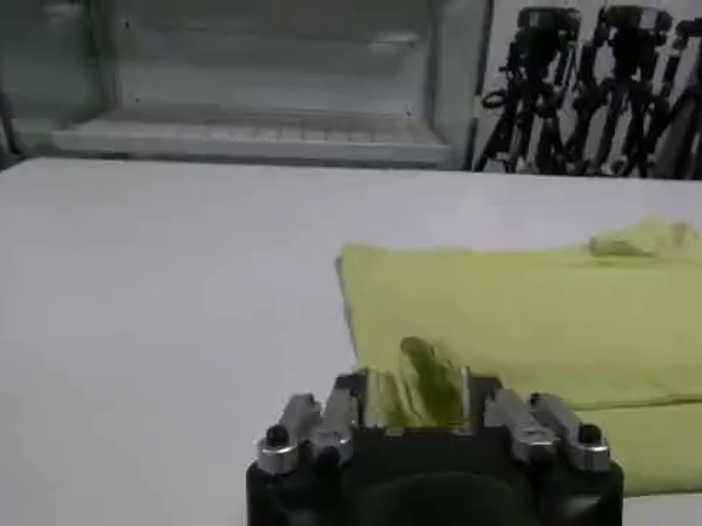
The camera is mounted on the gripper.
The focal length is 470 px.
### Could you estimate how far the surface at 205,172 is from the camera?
approx. 26.7 in

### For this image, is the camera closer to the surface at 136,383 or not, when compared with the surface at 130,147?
yes

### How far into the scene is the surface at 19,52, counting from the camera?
approx. 39.8 in

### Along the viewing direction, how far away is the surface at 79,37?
approx. 49.7 in

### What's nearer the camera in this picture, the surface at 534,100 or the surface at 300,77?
the surface at 534,100

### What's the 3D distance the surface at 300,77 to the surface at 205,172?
approx. 33.3 in

